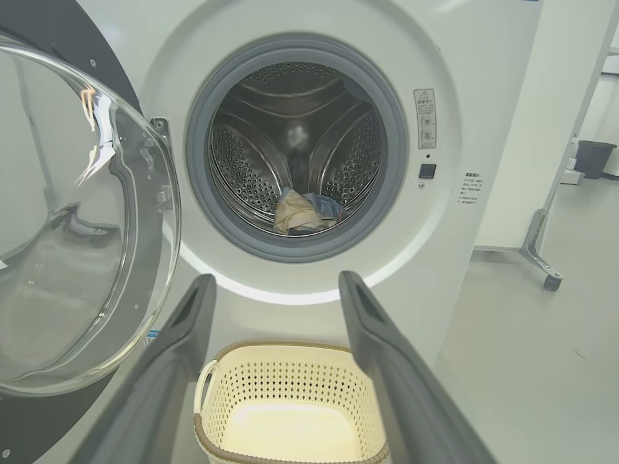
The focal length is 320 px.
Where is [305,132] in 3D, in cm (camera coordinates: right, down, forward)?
(-1.1, -24.4, 79.0)

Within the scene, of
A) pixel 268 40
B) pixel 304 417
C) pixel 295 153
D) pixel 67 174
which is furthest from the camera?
pixel 295 153

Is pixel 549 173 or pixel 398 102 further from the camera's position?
pixel 549 173

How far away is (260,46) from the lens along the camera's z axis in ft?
1.377

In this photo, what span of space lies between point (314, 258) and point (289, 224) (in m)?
0.116

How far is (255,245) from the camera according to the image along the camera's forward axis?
517mm

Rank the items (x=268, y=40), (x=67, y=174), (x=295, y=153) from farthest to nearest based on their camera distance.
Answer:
1. (x=295, y=153)
2. (x=268, y=40)
3. (x=67, y=174)

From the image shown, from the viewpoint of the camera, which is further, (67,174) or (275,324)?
(275,324)

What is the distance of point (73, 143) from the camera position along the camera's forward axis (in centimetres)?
26.3

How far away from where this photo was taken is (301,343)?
57.1 centimetres

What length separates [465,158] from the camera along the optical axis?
0.451m

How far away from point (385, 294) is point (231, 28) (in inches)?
17.88

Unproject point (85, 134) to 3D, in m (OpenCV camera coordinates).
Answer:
(-0.206, -0.091, 0.269)

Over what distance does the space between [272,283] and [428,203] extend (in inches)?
10.89

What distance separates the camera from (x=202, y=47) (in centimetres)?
41.4

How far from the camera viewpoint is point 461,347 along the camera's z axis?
0.928 meters

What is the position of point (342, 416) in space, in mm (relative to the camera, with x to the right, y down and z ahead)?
(64, 358, 601)

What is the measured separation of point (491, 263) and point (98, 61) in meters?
1.464

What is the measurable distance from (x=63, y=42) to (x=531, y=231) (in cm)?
136.0

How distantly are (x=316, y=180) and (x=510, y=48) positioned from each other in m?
0.491

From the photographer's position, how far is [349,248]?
0.522 m

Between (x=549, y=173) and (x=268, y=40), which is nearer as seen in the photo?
(x=268, y=40)

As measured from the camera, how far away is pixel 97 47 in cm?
31.3
